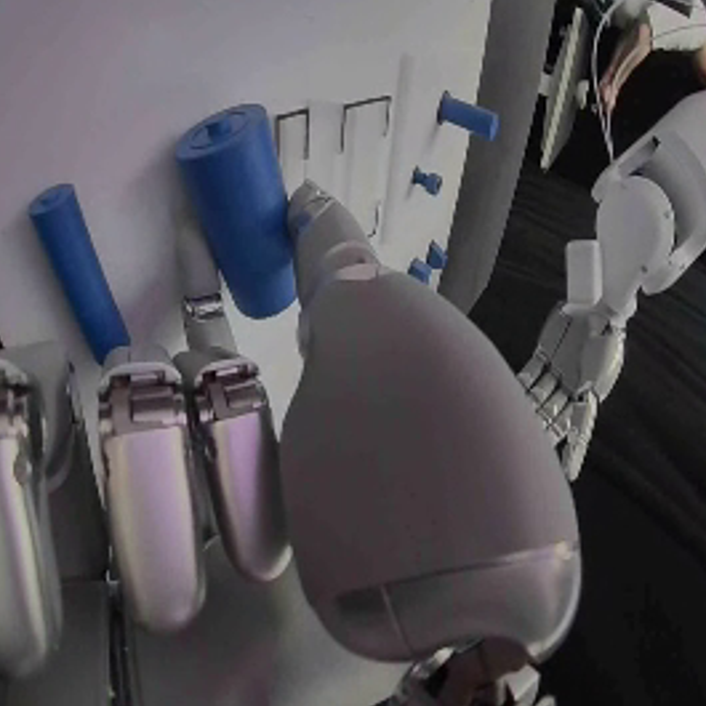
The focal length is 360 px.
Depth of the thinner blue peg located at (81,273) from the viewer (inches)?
Roughly 3.8 in
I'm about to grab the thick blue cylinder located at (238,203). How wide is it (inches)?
Roughly 1.3 in
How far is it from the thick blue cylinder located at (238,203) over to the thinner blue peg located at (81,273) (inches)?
Roughly 2.1 in
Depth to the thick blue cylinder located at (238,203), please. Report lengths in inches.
Roughly 4.6 in
